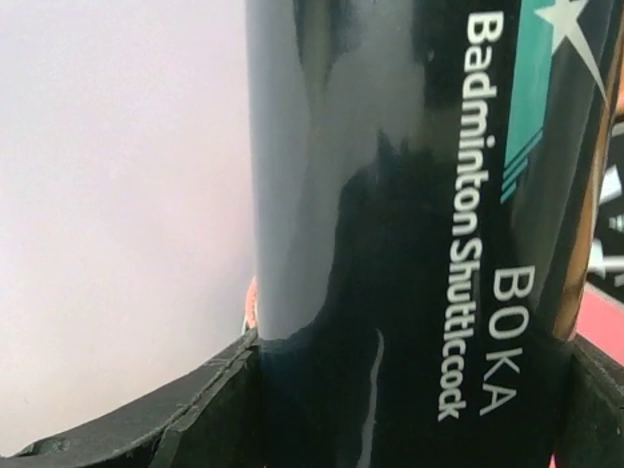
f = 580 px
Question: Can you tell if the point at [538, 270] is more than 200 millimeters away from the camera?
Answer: no

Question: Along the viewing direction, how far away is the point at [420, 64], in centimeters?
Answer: It's roughly 8.5 centimeters from the lens.

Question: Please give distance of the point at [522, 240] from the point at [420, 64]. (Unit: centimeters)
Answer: The distance is about 3.3 centimeters.

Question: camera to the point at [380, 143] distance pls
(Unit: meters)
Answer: The depth is 0.090 meters.

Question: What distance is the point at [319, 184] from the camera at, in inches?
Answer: Its depth is about 3.8 inches.

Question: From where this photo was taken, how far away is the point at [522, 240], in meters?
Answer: Somewhere near 0.093 meters.

